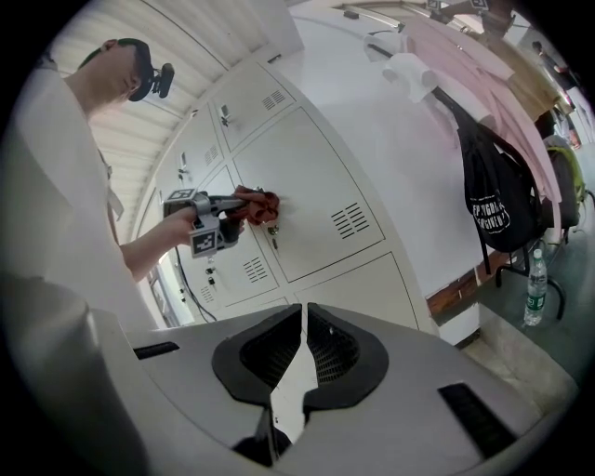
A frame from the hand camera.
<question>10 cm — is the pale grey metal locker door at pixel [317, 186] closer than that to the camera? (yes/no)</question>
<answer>no</answer>
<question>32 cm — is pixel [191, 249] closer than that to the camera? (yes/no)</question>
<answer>yes</answer>
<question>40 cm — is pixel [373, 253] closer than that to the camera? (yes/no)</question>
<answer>yes</answer>
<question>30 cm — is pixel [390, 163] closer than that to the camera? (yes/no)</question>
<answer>no</answer>
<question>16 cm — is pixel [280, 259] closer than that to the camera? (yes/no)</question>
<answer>no</answer>
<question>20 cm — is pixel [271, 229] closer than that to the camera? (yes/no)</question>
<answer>no</answer>
